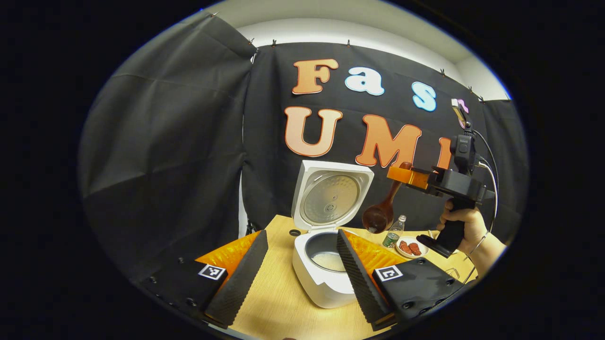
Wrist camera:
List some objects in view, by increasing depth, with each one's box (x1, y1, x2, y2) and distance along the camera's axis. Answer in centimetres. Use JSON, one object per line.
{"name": "white rice cooker", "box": [292, 160, 374, 308], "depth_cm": 41.4}
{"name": "clear plastic bottle", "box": [382, 215, 406, 248], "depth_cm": 47.4}
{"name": "blue letter", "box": [345, 67, 385, 96], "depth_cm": 66.1}
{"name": "orange letter", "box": [355, 115, 422, 168], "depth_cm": 71.0}
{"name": "orange letter", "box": [292, 59, 338, 94], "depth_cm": 72.4}
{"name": "orange letter", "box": [285, 107, 343, 157], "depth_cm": 80.7}
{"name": "black curtain", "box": [242, 43, 528, 237], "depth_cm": 95.3}

